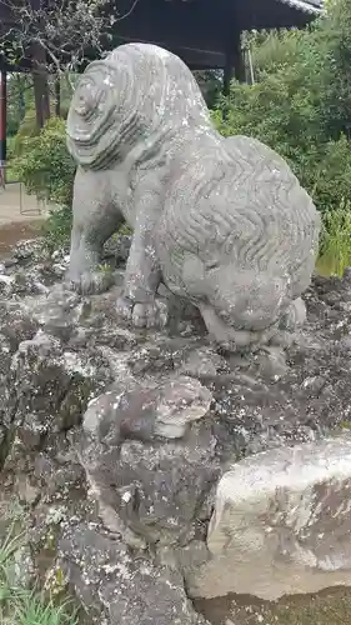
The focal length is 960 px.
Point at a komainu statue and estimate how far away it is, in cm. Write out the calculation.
Pixel: (185, 201)
Endpoints: (85, 71), (280, 326)
Span in the image = √((280 − 85)² + (326 − 71)²) = 321 px
Physical span ≈ 95.0 cm
Depth = focal length × physical span / span in the image = 960 × 95.0 / 321 = 284.1 cm
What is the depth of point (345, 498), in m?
2.539
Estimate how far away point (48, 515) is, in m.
2.700
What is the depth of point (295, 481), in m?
2.484
